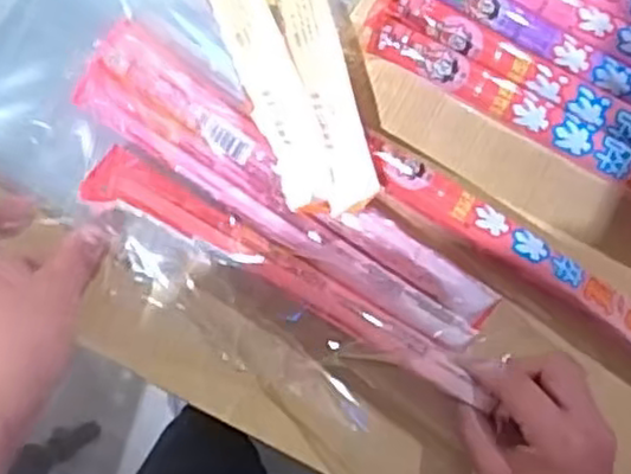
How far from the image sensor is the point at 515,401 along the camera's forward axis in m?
0.44

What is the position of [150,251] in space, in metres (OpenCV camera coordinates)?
(-0.096, 0.008, 0.508)

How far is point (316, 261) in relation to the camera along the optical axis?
0.48 m

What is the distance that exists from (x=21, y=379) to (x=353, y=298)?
0.18 metres

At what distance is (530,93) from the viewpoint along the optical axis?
46.2cm

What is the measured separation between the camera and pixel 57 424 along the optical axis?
1.27m

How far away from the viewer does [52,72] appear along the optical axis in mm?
520

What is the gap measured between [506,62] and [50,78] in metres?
0.28

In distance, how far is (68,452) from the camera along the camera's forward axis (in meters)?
1.23

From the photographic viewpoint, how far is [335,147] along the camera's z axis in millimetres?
478

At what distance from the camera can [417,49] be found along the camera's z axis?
0.47 meters

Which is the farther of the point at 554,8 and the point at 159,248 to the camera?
the point at 159,248

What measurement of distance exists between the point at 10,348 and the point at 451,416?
23.9cm

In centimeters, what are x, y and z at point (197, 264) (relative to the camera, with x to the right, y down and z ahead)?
(-6.9, 1.6, 50.5)

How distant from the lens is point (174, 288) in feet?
1.66

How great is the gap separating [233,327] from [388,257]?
0.10m

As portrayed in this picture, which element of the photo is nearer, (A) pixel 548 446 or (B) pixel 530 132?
(A) pixel 548 446

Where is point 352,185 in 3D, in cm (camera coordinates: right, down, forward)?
(2.3, -3.1, 47.8)

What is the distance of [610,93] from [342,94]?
0.533ft

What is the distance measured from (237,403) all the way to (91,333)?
94 millimetres
